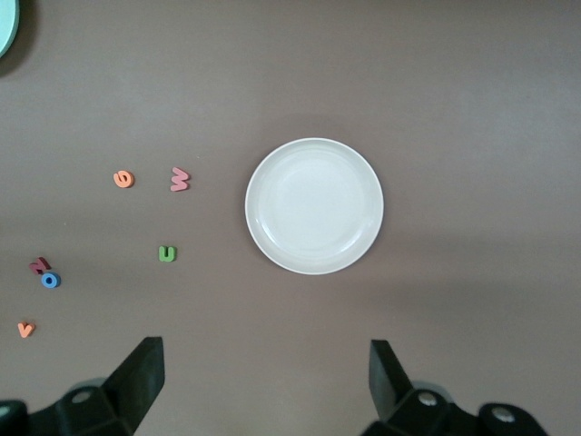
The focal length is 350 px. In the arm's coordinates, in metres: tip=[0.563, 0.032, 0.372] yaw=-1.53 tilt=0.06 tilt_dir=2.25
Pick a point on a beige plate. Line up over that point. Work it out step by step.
Beige plate: pixel (314, 206)
Spot straight below the gripper: (294, 222)
Offset right in the image ≈ 0.030 m
Offset up in the image ≈ 0.023 m
Image right, in the arm's axes = (cos(yaw), sin(yaw)) = (cos(-1.53), sin(-1.53)) = (0.041, -0.999)
Image up, in the arm's axes = (-sin(yaw), cos(yaw)) = (0.999, 0.041)
Move = offset right * image right + offset up * image up = 0.030 * (0.041, -0.999) + 0.023 * (0.999, 0.041) = (0.024, -0.029) m
New position = tip + move = (0.563, 0.032) + (0.024, -0.029) = (0.587, 0.003) m
Distance to move = sqrt(0.024^2 + (-0.029)^2) = 0.038 m
Lined up to begin with (within 0.02 m)? 0.038 >= 0.02, so no
